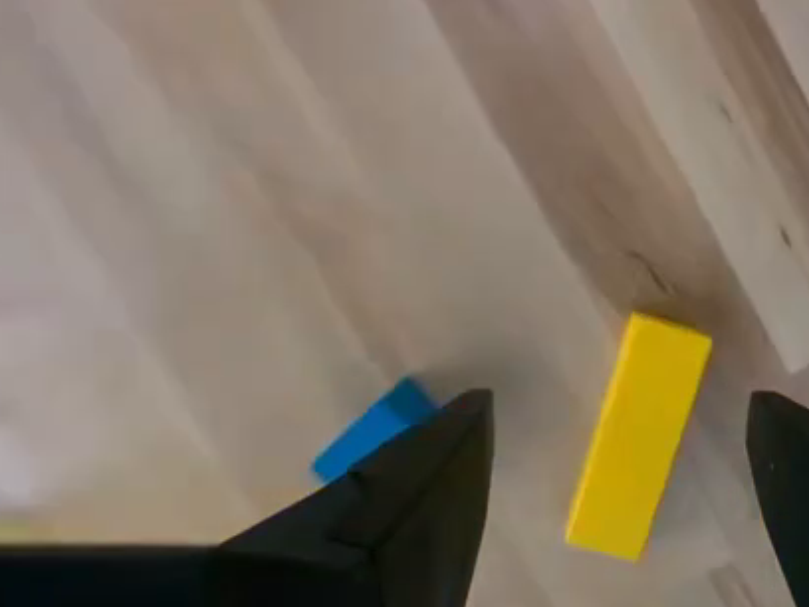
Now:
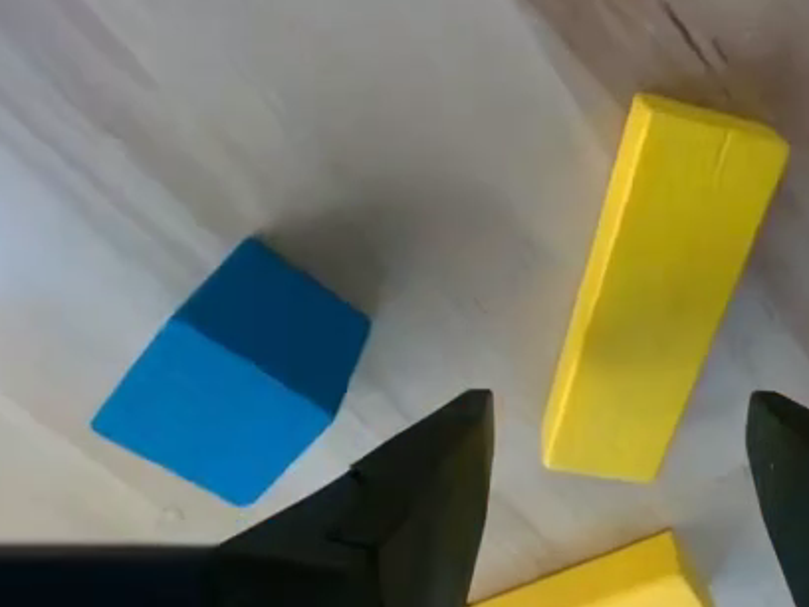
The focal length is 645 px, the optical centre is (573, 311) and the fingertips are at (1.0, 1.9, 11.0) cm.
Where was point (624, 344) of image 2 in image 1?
[622, 455]
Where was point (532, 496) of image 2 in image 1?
[553, 584]
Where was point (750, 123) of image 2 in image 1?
[689, 327]
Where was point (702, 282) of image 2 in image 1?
[667, 421]
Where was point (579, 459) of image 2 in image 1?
[589, 537]
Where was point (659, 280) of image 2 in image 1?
[642, 418]
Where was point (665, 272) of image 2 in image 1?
[645, 413]
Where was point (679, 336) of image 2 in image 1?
[654, 452]
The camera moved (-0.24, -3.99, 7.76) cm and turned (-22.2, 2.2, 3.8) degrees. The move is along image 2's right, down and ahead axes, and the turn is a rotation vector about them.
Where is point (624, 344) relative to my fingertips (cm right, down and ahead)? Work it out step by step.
Same point in image 1: (622, 455)
Lens distortion: small
With the camera's turn undone = (622, 455) rotated by (22.2, -2.2, -3.8) degrees = (598, 199)
Shift in y = 199 - 344 = -145 px
Pixels from centre = 199 - 311 = -112 px
Depth = (focal length * move down - pixels from centre * move ahead) / shift = (645 * (-3.99) - (-112) * 7.76) / (-145) = (-2573.55 - (-869.12)) / (-145) = -1704.43 / (-145) = 11.8 cm
Right of the camera = (x - centre x) * depth / focal length = (624 - 573) * 11.8 / 645 = 0.9 cm
Down from the camera = (y - centre y) * depth / focal length = (344 - 311) * 11.8 / 645 = 0.6 cm
From the fingertips = (right, down, depth) - fingertips = (0.9, 0.6, 11.8) - (1.0, 1.9, 11.0) = (-0.1, -1.3, 0.8) cm
Between the fingers? maybe
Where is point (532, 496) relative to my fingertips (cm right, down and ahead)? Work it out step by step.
Same point in image 1: (553, 584)
Lens distortion: small
With the camera's turn undone = (553, 584) rotated by (22.2, -2.2, -3.8) degrees = (539, 321)
Shift in y = 321 - 496 = -175 px
Pixels from centre = 321 - 311 = 10 px
Depth = (focal length * move down - pixels from centre * move ahead) / shift = (645 * (-3.99) - 10 * 7.76) / (-175) = (-2573.55 - 77.6) / (-175) = -2651.15 / (-175) = 15.1 cm
Right of the camera = (x - centre x) * depth / focal length = (532 - 573) * 15.1 / 645 = -1.0 cm
Down from the camera = (y - centre y) * depth / focal length = (496 - 311) * 15.1 / 645 = 4.3 cm
From the fingertips = (right, down, depth) - fingertips = (-1.0, 4.3, 15.1) - (1.0, 1.9, 11.0) = (-2.0, 2.4, 4.1) cm
Between the fingers? no
